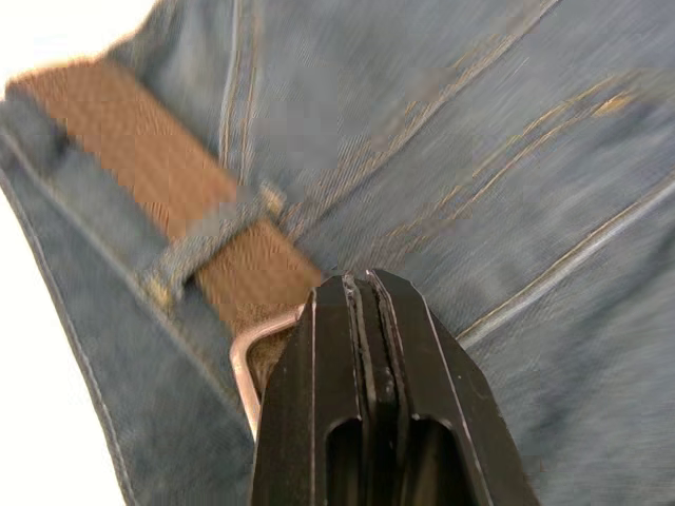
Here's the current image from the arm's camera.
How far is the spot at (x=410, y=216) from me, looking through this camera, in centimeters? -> 12.1 cm from the camera.
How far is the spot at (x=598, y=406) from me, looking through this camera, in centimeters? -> 9.6 cm from the camera.
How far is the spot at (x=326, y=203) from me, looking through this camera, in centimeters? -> 12.4 cm from the camera.
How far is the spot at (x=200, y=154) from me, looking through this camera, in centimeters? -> 13.1 cm from the camera.
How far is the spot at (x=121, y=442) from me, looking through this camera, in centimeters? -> 9.8 cm from the camera.
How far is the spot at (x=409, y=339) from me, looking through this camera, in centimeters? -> 6.6 cm from the camera.
